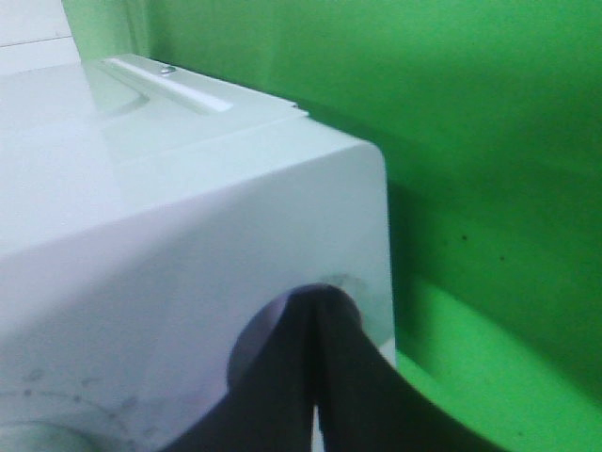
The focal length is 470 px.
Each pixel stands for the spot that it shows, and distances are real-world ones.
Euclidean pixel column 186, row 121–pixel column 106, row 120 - 1 inch.
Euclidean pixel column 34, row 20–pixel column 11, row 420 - 26 inches.
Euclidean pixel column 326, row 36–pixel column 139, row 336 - 4 inches.
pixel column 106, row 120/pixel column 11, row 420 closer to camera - Pixel column 11, row 420.
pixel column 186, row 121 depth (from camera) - 5 inches.
